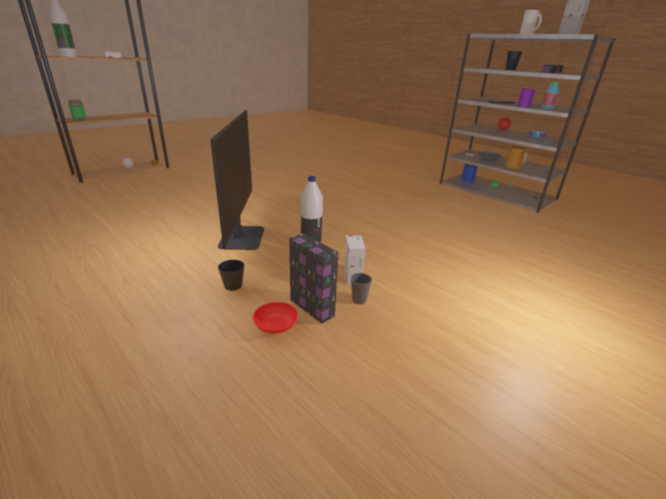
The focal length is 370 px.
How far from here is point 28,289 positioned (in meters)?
1.216

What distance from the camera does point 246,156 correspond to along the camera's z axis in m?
1.627

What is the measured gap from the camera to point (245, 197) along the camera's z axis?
1626 mm

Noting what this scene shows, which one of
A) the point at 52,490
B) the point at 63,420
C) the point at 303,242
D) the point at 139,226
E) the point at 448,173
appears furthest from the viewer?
the point at 448,173

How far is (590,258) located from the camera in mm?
1572

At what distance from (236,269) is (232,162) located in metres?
0.407

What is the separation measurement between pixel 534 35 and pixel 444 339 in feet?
5.315

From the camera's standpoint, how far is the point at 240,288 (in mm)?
1267

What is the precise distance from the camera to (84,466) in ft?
2.360

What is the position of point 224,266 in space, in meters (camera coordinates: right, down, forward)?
(-0.377, 0.059, 1.270)

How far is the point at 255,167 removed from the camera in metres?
2.544

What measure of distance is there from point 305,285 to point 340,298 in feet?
0.562

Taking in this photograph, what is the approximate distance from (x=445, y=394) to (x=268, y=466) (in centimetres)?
45.1

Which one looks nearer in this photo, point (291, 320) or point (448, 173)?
point (291, 320)

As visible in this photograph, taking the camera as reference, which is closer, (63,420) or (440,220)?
(63,420)

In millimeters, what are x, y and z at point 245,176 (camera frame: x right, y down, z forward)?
(-388, -322, 1616)

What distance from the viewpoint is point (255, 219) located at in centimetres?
178.4

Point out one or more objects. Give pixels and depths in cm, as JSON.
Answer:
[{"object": "bottle", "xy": [311, 209], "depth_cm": 141.5}, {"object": "box", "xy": [354, 256], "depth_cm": 126.3}, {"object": "cup", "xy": [232, 278], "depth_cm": 121.9}]
